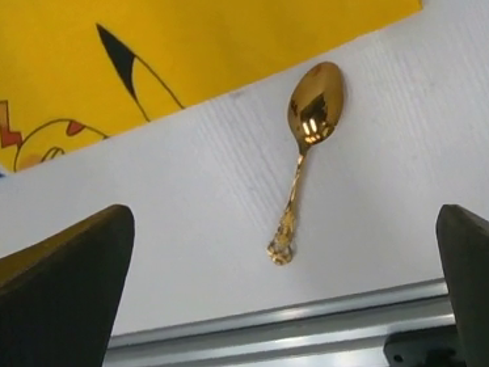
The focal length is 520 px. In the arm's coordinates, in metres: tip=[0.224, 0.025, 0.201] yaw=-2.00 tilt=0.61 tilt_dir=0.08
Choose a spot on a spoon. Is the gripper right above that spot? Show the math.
Spoon: at (315, 109)
Spot straight below the gripper: (385, 74)
Gap right in the image ≈ -0.043 m
Gap up in the image ≈ -0.025 m
Image right, in the arm's axes = (cos(yaw), sin(yaw)) = (cos(-2.00), sin(-2.00)) = (-0.416, -0.909)
Image up, in the arm's axes = (-sin(yaw), cos(yaw)) = (0.909, -0.416)
Move = gap right × image right + gap up × image up = -0.043 × (-0.416, -0.909) + (-0.025) × (0.909, -0.416) = (-0.005, 0.049) m
Target = tip + move = (0.224, 0.025) + (-0.005, 0.049) = (0.219, 0.074) m
Distance to move = √((-0.005)² + 0.049²) = 0.049 m
Lined up (within 0.02 m)? 0.049 ≥ 0.02, so no
